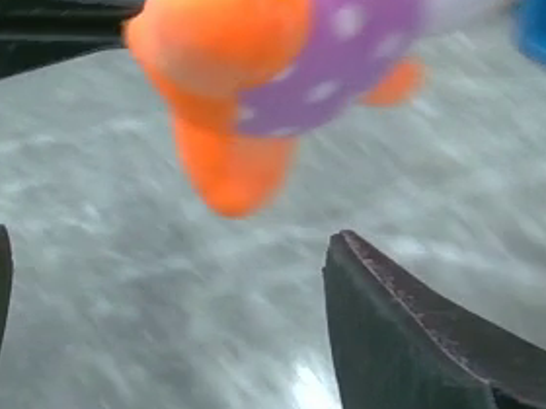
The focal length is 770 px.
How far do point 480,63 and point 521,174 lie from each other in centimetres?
9.9

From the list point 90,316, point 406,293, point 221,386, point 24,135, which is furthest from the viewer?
point 24,135

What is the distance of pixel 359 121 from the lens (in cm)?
49.8

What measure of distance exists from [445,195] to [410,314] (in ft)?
1.17

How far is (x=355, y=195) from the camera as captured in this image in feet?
1.51

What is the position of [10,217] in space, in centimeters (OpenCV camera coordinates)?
(-17.6, 0.9, 50.1)

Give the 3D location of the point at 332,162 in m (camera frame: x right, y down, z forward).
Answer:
(0.036, -0.027, 0.481)

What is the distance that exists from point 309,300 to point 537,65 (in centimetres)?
22.1

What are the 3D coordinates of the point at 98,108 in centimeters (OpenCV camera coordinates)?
(-13.0, -7.2, 55.6)

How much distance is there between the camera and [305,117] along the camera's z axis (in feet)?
0.68

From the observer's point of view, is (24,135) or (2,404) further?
(24,135)

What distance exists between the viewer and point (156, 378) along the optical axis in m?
0.41

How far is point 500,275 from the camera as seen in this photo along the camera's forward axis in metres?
0.41

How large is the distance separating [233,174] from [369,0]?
0.06 meters

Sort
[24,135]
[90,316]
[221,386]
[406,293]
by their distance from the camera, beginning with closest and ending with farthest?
[406,293], [221,386], [90,316], [24,135]

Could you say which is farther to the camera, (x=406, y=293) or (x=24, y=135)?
(x=24, y=135)

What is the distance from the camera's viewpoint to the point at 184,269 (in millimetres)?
447

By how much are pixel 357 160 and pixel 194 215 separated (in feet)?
0.35

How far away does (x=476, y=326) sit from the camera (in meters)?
0.10

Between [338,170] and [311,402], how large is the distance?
0.494 feet

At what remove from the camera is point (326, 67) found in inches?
7.55

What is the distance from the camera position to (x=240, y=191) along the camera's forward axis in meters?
0.23
